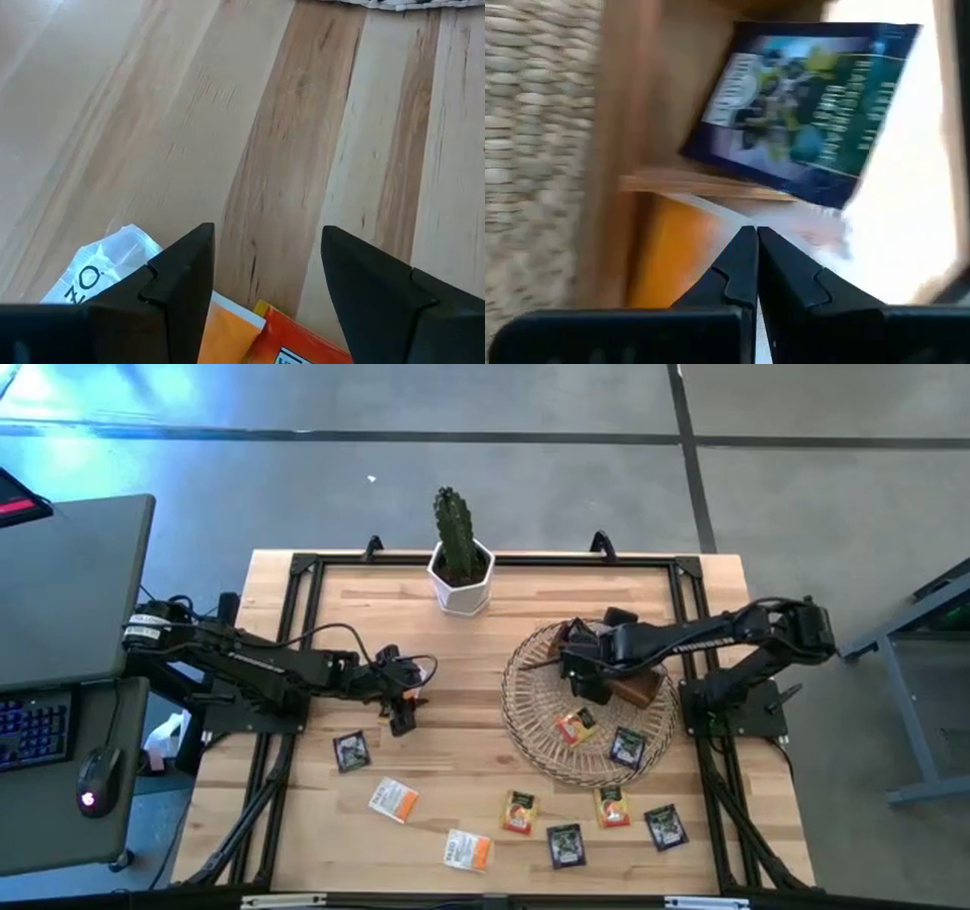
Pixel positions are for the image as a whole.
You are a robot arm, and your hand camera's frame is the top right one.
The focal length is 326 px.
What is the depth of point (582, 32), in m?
0.12
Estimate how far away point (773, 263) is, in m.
0.08
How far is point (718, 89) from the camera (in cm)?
13.7
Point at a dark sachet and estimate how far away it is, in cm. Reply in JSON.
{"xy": [809, 105], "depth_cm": 11.3}
